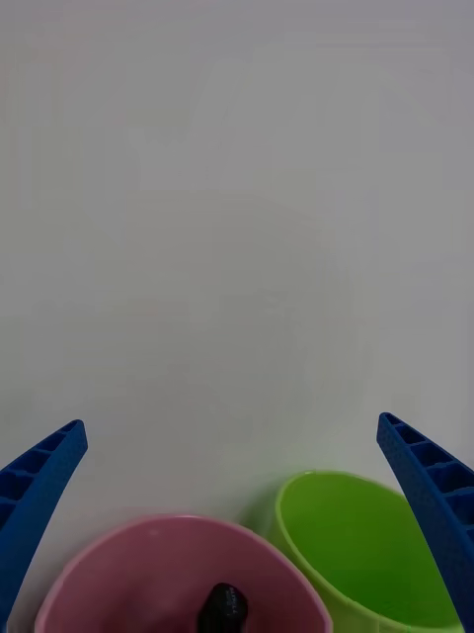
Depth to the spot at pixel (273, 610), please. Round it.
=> 26 cm
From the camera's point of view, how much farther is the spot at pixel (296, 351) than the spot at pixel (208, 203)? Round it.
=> 6 cm
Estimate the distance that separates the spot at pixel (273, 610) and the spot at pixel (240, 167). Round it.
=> 31 cm
